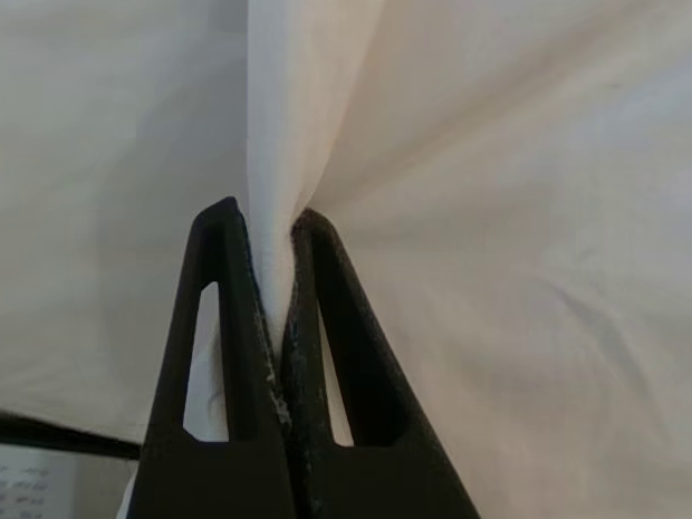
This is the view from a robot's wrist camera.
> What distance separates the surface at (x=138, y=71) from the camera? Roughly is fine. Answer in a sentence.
From where the picture was taken, the surface at (x=138, y=71) is about 5 in away.
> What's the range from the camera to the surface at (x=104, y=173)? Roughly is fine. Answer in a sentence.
The camera sees the surface at (x=104, y=173) at a depth of 5 in.
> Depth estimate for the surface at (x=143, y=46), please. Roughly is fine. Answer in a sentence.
Measured from the camera, the surface at (x=143, y=46) is 5 in away.
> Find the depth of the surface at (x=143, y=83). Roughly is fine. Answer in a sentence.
The distance from the camera to the surface at (x=143, y=83) comes out to 5 in.
